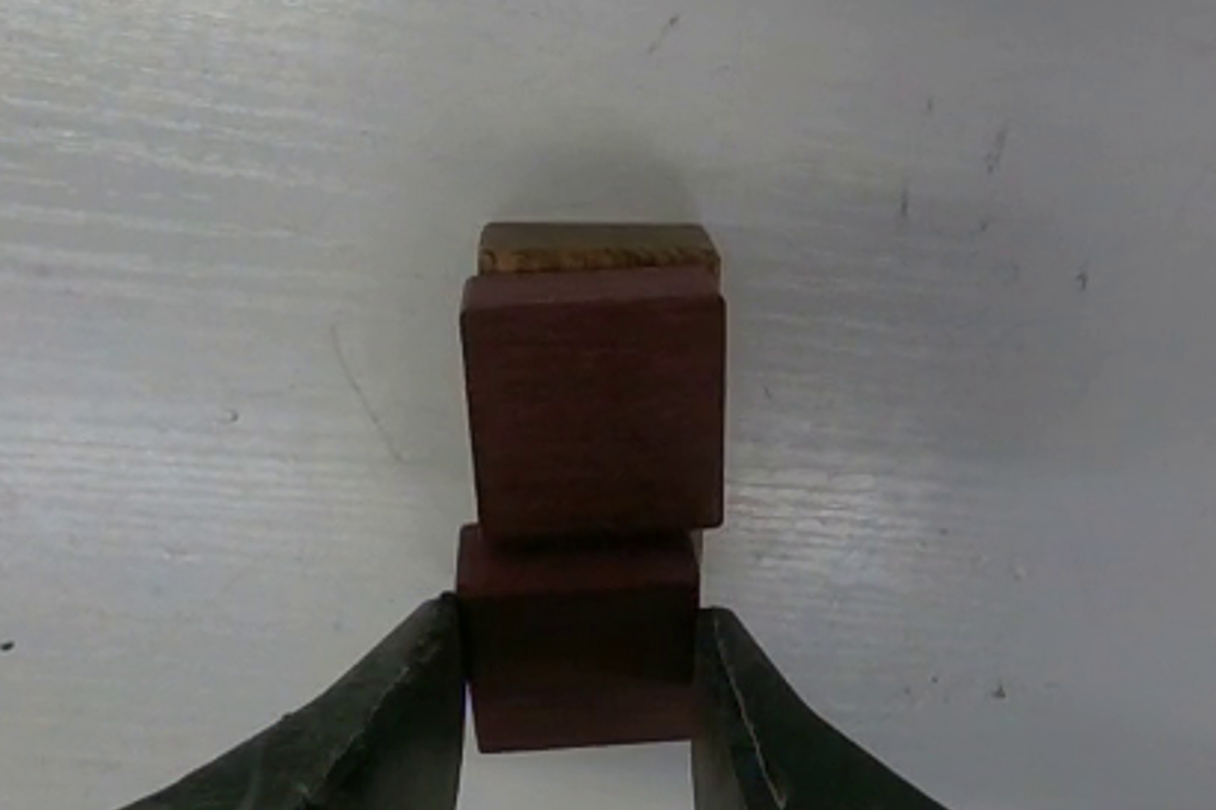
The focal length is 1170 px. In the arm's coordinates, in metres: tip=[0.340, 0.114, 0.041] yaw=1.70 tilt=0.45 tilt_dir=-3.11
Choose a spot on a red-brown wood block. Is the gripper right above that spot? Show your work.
Red-brown wood block: pixel (579, 633)
Going straight down, the gripper lands at: (576, 633)
Offset right in the image ≈ 0.000 m
Offset up in the image ≈ 0.003 m
Image right, in the arm's axes = (cos(yaw), sin(yaw)) = (cos(1.70), sin(1.70)) = (-0.129, 0.992)
Image up, in the arm's axes = (-sin(yaw), cos(yaw)) = (-0.992, -0.129)
Move = offset right × image right + offset up × image up = 0.000 × (-0.129, 0.992) + 0.003 × (-0.992, -0.129) = (-0.003, 0.000) m
Goal = tip + move = (0.340, 0.114) + (-0.003, 0.000) = (0.337, 0.114) m
Length of the move = √((-0.003)² + 0.000²) = 0.003 m
Lined up (within 0.02 m)? 0.003 < 0.02, so yes
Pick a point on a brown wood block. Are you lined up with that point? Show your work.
Brown wood block: pixel (591, 366)
Going straight down, the gripper lands at: (576, 633)
Offset right in the image ≈ 0.002 m
Offset up in the image ≈ 0.037 m
Image right, in the arm's axes = (cos(yaw), sin(yaw)) = (cos(1.70), sin(1.70)) = (-0.129, 0.992)
Image up, in the arm's axes = (-sin(yaw), cos(yaw)) = (-0.992, -0.129)
Move = offset right × image right + offset up × image up = 0.002 × (-0.129, 0.992) + 0.037 × (-0.992, -0.129) = (-0.037, -0.003) m
Goal = tip + move = (0.340, 0.114) + (-0.037, -0.003) = (0.303, 0.111) m
Length of the move = √((-0.037)² + (-0.003)²) = 0.037 m
Lined up (within 0.02 m)? 0.037 ≥ 0.02, so no
